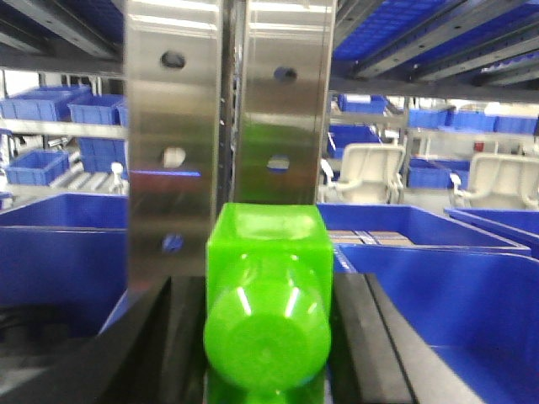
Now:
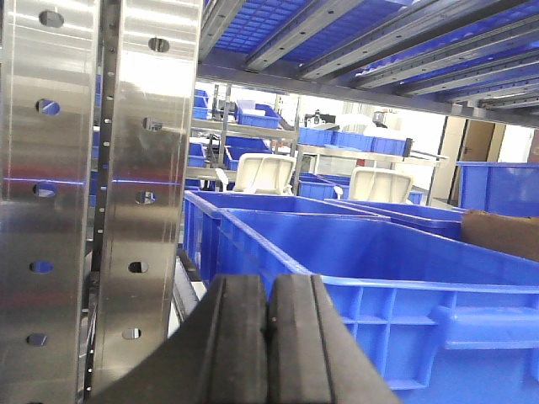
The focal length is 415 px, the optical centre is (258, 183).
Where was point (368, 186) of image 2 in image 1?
[492, 176]
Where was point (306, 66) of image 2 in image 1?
[422, 69]
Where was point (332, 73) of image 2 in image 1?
[454, 75]
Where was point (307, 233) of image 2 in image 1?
[429, 270]
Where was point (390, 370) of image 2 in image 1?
out of view
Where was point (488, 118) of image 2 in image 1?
out of view
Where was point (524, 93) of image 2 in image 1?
out of view
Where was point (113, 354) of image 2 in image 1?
out of view
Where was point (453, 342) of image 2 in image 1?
out of view
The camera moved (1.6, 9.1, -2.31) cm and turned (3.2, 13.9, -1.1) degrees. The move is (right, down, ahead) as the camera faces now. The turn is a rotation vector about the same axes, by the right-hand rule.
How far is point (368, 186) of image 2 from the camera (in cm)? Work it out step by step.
In image 1: (492, 176)
Lens distortion: small
With the camera's turn undone = (492, 176) rotated by (-3.2, -13.9, 1.1) degrees = (373, 202)
Disparity in y = 202 - 186 = 16 px
Pixels from centre = 202 - 183 = 19 px
Depth = (focal length * move down - pixels from centre * move ahead) / disparity = (415 * 9.1 - 19 * (-2.31)) / 16 = (3776.5 - (-43.89)) / 16 = 3820.39 / 16 = 238.8 cm
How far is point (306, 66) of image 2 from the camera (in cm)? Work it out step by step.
In image 1: (422, 69)
Lens distortion: small
With the camera's turn undone = (422, 69) rotated by (-3.2, -13.9, 1.1) degrees = (314, 102)
Disparity in y = 102 - 66 = 36 px
Pixels from centre = 102 - 183 = -81 px
Depth = (focal length * move down - pixels from centre * move ahead) / disparity = (415 * 9.1 - (-81) * (-2.31)) / 36 = (3776.5 - 187.11) / 36 = 3589.39 / 36 = 99.7 cm
